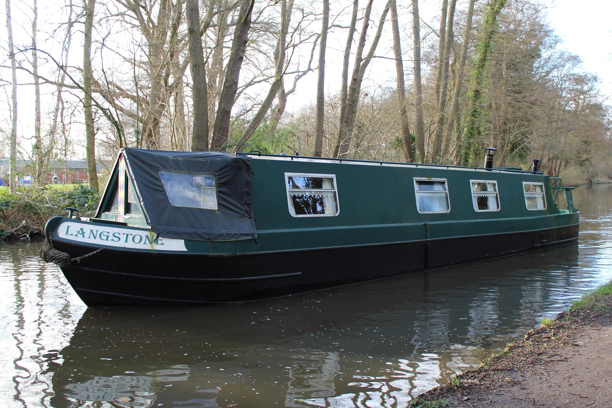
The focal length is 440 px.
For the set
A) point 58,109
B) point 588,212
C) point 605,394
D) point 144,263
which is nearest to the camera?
point 605,394

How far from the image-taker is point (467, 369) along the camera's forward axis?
4293mm

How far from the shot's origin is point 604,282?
8086 mm

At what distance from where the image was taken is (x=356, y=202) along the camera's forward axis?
794 cm

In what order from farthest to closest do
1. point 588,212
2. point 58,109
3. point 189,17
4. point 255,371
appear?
1. point 588,212
2. point 58,109
3. point 189,17
4. point 255,371

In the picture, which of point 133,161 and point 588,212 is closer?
point 133,161

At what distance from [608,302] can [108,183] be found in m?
7.35

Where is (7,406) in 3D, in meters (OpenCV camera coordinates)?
(-2.47, 1.68, 3.63)

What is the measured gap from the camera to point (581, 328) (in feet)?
15.8

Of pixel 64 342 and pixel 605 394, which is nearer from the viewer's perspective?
pixel 605 394

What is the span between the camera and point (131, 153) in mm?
6043

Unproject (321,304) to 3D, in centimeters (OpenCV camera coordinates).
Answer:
(23, 151, 658)

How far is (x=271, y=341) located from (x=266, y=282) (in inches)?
63.1

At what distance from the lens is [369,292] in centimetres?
726

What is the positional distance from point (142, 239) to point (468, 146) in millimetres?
19019

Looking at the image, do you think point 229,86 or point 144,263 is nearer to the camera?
point 144,263

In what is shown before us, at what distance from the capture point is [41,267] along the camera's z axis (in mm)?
8828

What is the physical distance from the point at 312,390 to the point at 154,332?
2.36 m

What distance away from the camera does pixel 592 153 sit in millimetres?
37688

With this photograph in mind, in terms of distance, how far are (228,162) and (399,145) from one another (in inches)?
647

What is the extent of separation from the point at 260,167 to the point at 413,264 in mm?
3869

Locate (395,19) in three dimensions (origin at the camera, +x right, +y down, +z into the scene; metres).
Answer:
(3.22, -6.62, 15.75)

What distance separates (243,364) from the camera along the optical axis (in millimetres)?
4434
